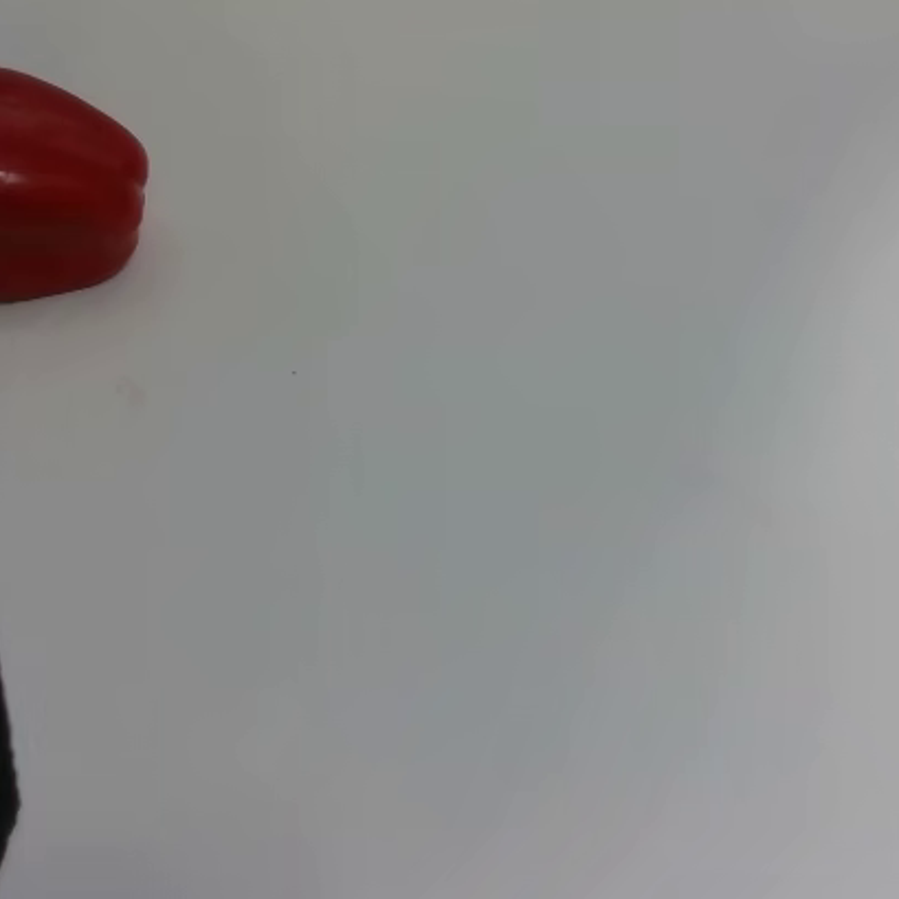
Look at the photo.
Along the approach direction, how far is the bell pepper past the fingertips?
a. 142.7 centimetres
b. 70.5 centimetres
c. 288.8 centimetres
d. 34.8 centimetres

d.

does the gripper need to shift right to line up with the bell pepper
a. No
b. Yes

a.

